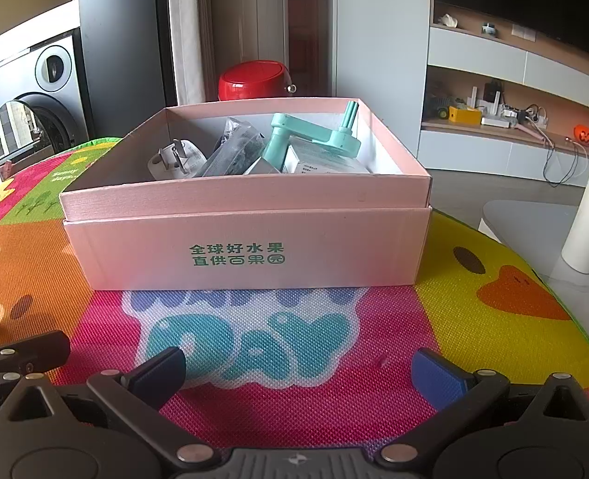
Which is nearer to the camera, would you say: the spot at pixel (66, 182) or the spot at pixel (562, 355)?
Of the spot at pixel (66, 182) and the spot at pixel (562, 355), the lower depth value goes to the spot at pixel (562, 355).
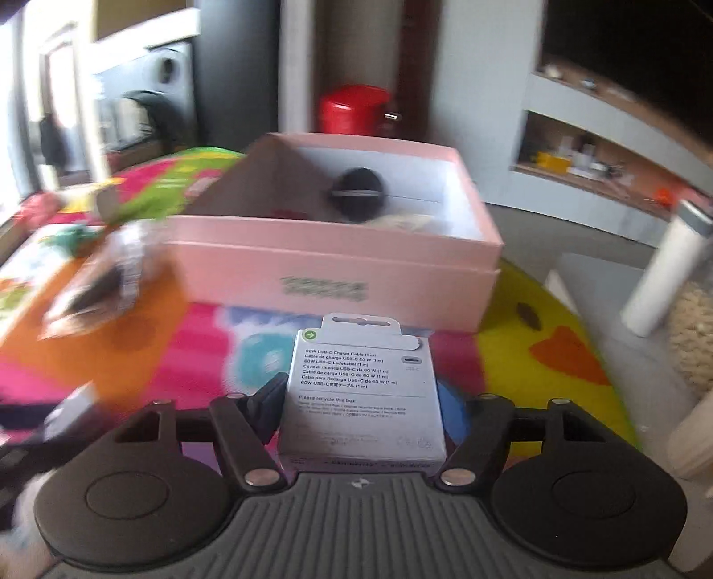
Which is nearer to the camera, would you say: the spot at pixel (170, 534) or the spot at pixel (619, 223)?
Of the spot at pixel (170, 534) and the spot at pixel (619, 223), the lower depth value goes to the spot at pixel (170, 534).
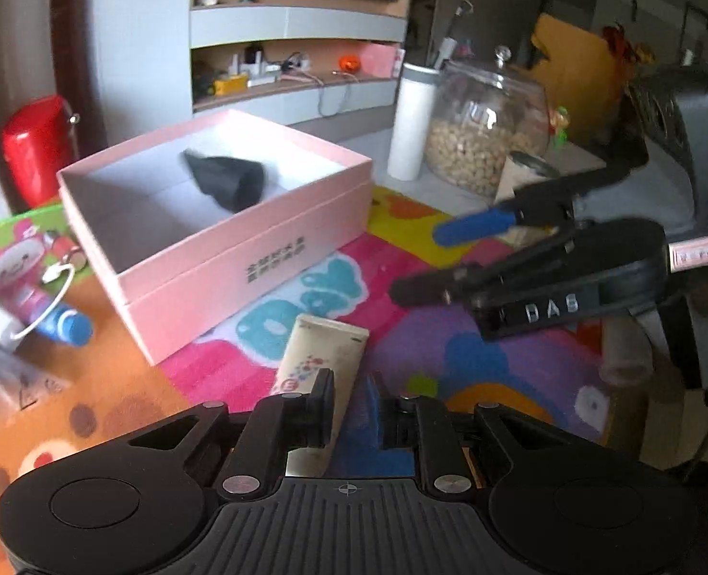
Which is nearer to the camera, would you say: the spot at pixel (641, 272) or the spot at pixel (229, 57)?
Of the spot at pixel (641, 272) and the spot at pixel (229, 57), the lower depth value goes to the spot at pixel (641, 272).
